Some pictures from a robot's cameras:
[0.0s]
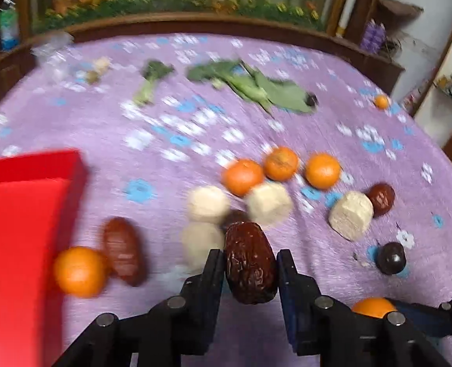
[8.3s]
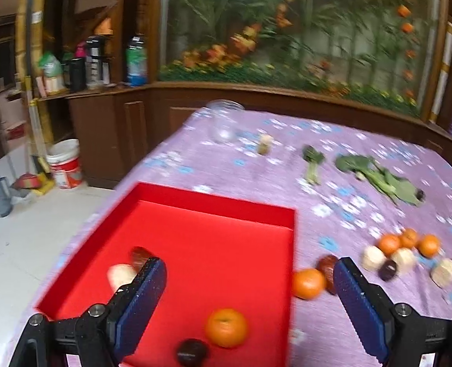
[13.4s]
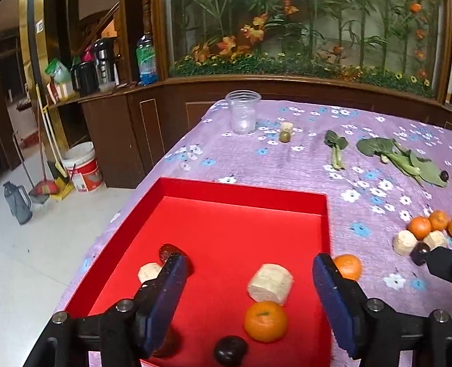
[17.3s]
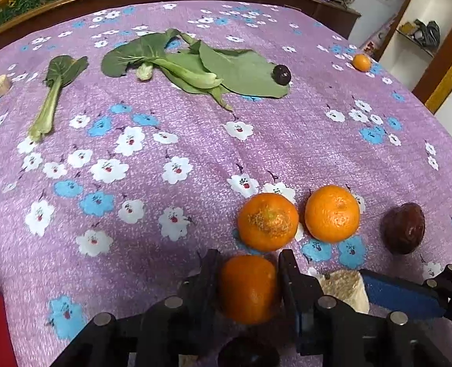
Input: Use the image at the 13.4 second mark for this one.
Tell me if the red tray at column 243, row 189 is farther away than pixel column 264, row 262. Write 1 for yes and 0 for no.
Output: 1
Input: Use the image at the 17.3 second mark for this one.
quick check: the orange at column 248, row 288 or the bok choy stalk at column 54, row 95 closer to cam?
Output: the orange
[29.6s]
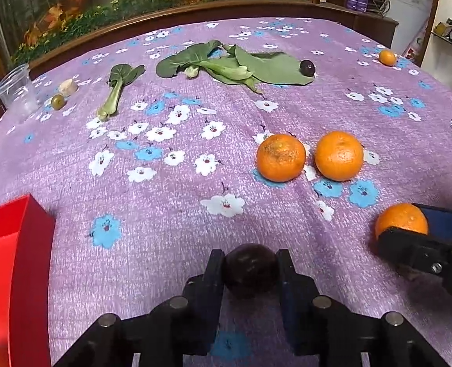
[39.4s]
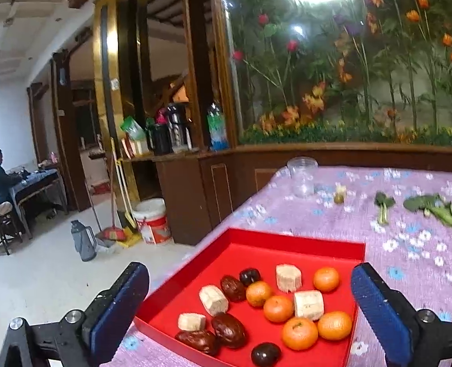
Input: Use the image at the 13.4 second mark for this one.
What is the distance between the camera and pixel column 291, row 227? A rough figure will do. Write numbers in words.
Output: twenty-nine centimetres
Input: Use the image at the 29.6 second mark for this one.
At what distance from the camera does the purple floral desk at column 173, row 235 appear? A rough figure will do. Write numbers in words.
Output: fourteen centimetres
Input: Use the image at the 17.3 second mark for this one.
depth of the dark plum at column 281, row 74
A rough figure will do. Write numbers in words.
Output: twenty-four centimetres
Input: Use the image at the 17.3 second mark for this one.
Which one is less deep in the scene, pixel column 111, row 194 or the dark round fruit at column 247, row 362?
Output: the dark round fruit at column 247, row 362
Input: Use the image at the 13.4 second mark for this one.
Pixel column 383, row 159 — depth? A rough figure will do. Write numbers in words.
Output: forty centimetres
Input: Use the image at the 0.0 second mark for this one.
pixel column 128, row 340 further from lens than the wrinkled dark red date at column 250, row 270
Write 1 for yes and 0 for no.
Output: 0
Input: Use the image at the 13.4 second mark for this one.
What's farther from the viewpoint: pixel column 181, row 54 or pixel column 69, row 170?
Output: pixel column 69, row 170
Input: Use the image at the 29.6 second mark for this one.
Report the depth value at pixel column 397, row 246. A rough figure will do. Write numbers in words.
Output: ten centimetres
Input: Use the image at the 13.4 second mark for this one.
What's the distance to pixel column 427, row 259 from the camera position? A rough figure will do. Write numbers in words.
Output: ten centimetres
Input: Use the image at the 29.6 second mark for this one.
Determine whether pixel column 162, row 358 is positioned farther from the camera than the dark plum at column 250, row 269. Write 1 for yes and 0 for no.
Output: 0
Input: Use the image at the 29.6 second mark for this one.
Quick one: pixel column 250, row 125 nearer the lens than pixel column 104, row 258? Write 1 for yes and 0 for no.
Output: 0
